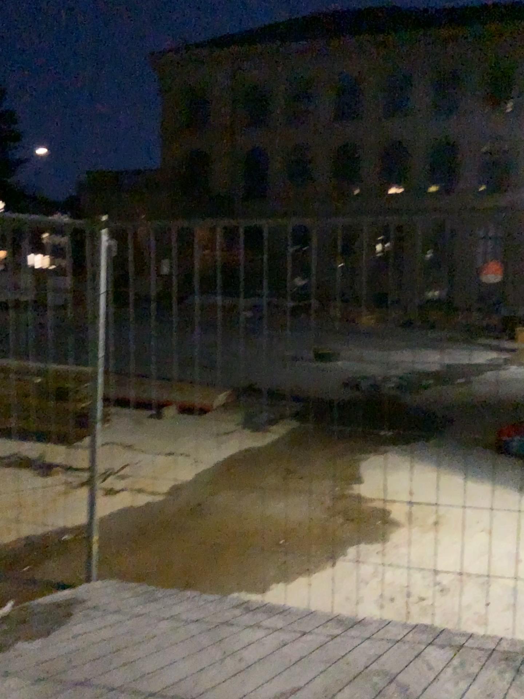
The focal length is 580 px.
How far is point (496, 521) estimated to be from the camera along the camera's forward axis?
410 cm

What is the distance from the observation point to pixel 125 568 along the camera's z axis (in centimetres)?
341

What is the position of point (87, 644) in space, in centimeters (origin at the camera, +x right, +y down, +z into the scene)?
(-68, 118, 227)

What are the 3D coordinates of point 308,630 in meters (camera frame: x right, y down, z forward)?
(0.19, 1.16, 2.34)

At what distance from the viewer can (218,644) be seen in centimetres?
222

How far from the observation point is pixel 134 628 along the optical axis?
7.76 feet

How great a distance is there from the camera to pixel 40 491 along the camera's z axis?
173 inches

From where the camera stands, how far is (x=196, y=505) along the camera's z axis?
4.40 metres

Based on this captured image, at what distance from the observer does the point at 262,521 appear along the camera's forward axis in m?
4.09

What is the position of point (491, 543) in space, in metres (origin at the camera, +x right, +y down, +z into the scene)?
(1.50, 1.31, 3.78)

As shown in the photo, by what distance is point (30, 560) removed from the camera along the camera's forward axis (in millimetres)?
3326

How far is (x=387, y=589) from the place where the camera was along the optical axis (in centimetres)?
316

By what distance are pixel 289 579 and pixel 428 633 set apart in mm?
1128

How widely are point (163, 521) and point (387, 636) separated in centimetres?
220
